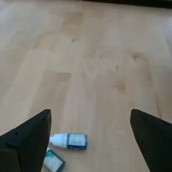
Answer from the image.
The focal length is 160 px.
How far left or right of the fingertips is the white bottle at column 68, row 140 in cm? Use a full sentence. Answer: The TCP must translate sideways to align with the white bottle at column 68, row 140, by 1.9cm left.
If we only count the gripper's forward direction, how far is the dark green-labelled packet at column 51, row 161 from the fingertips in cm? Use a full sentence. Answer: The gripper's remaining advance to be level with the dark green-labelled packet at column 51, row 161 is 3.5cm.
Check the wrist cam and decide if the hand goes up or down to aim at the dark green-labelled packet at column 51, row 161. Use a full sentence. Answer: For pointing at the dark green-labelled packet at column 51, row 161, the required shift in the wrist image is down.
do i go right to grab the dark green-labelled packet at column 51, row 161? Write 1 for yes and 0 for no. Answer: 0
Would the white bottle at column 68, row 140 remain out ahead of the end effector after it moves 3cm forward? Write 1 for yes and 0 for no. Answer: 1
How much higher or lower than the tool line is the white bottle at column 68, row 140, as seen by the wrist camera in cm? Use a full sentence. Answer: Seen from the wrist camera, the white bottle at column 68, row 140 sits off the gripper axis vertically, at 6.8cm down.
